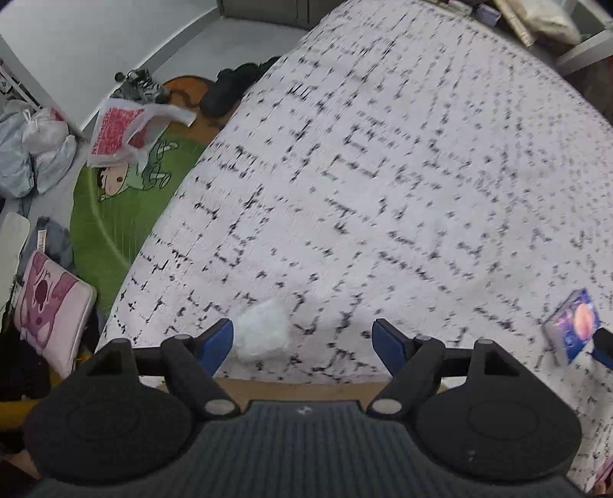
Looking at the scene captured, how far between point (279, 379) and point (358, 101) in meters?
0.268

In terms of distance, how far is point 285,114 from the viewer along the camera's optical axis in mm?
250

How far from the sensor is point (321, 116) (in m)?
0.251

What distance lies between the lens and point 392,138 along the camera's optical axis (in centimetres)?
24.7

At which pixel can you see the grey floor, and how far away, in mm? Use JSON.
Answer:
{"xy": [199, 54], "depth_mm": 914}

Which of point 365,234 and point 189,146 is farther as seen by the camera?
point 189,146

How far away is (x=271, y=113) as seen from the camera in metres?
0.250

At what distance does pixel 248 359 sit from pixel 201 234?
4.15 inches

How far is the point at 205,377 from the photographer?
0.072 m

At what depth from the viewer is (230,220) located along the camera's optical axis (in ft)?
0.739

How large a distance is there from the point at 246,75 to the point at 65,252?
0.816 metres

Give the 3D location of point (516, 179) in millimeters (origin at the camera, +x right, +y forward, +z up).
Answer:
(224, 230, 80)

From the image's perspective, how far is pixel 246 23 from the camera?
969 millimetres

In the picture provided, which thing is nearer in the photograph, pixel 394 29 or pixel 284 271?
pixel 284 271

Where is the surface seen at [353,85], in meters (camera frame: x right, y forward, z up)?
(0.053, 0.261, 0.180)

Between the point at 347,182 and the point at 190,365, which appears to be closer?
the point at 190,365

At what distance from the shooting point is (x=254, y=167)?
23.5 centimetres

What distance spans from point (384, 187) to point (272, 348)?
0.160m
